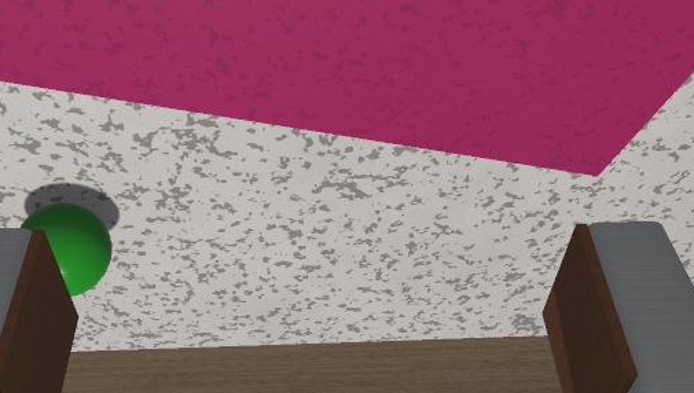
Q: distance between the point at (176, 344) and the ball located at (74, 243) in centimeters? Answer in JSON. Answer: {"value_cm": 14.8}
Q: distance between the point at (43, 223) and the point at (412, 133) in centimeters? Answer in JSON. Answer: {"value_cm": 15.2}
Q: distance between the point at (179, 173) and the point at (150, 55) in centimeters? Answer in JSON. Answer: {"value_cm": 6.5}
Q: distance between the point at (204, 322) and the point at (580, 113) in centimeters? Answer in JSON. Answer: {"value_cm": 22.4}
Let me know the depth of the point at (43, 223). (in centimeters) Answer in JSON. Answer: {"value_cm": 29.9}
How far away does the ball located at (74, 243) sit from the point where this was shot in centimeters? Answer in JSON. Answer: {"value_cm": 29.8}
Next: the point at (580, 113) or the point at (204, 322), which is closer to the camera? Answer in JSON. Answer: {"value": "point at (580, 113)"}
